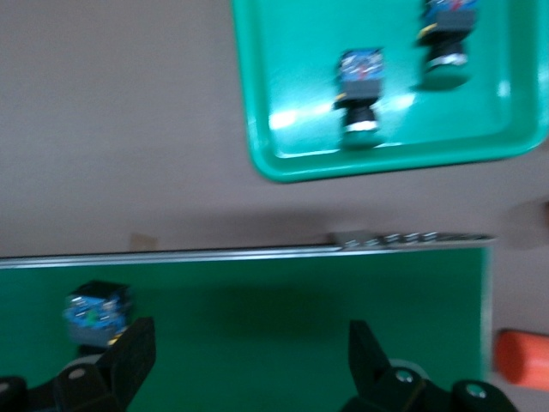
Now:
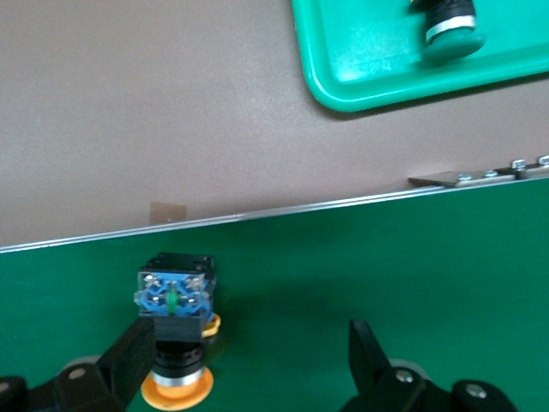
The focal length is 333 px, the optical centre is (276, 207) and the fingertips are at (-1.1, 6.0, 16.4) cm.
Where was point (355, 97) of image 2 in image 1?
[288, 171]
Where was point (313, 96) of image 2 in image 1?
[257, 166]
